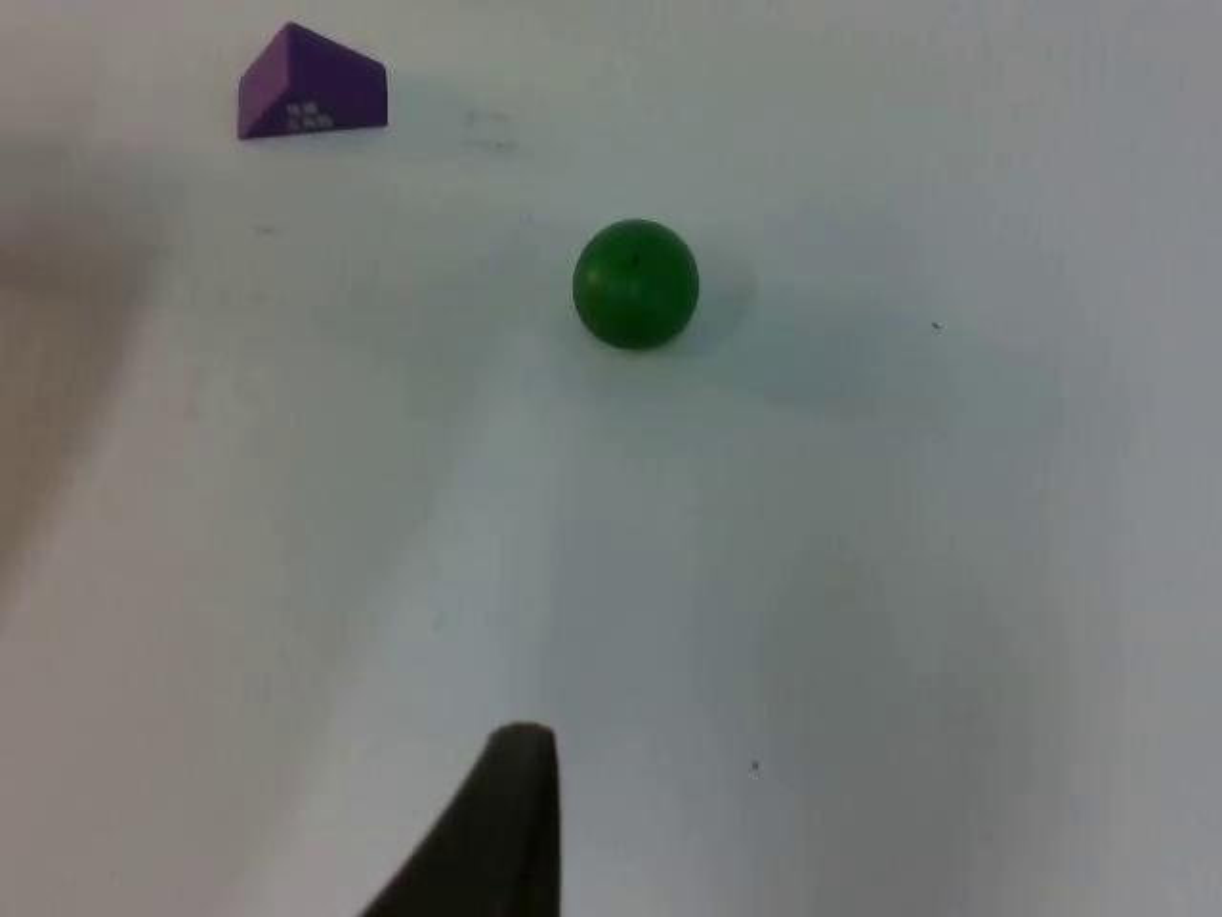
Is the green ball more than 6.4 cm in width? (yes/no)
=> no
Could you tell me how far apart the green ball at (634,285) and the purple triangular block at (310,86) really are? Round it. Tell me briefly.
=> roughly 16 cm
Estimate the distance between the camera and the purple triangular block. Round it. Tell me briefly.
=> Somewhere near 44 cm.
